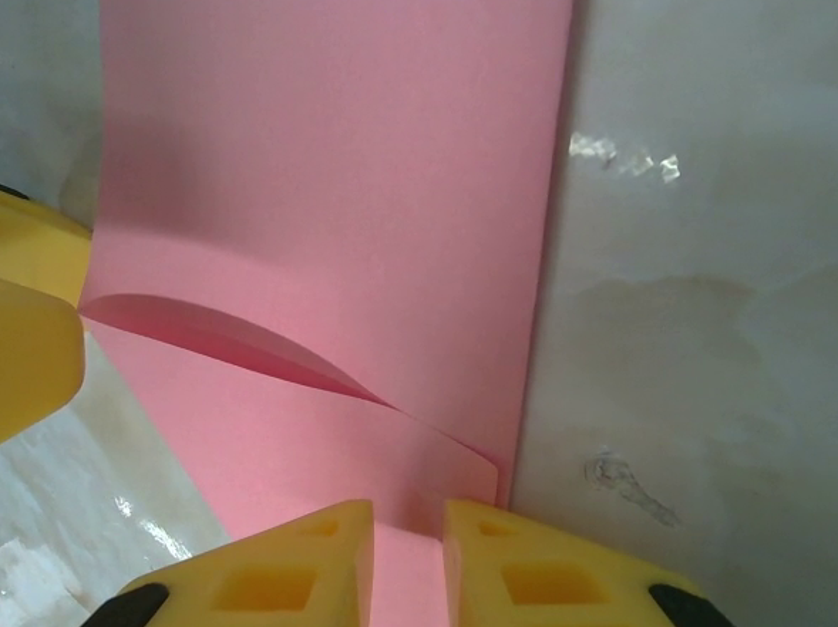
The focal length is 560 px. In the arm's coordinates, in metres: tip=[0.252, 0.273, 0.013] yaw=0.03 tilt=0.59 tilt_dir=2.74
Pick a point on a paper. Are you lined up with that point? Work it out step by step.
Paper: pixel (329, 137)
Going straight down, the gripper lands at: (423, 514)
Error right in the image: about -0.016 m
Error up in the image: about 0.063 m
Image right, in the arm's axes = (cos(yaw), sin(yaw)) = (cos(0.03), sin(0.03)) = (1.000, 0.030)
Image up, in the arm's axes = (-sin(yaw), cos(yaw)) = (-0.030, 1.000)
Move = error right * image right + error up * image up = -0.016 * (1.000, 0.030) + 0.063 * (-0.030, 1.000) = (-0.018, 0.063) m
New position = tip + move = (0.252, 0.273) + (-0.018, 0.063) = (0.234, 0.336) m
Distance to move = sqrt((-0.018)^2 + 0.063^2) = 0.066 m
Lined up (within 0.02 m)? 0.066 >= 0.02, so no
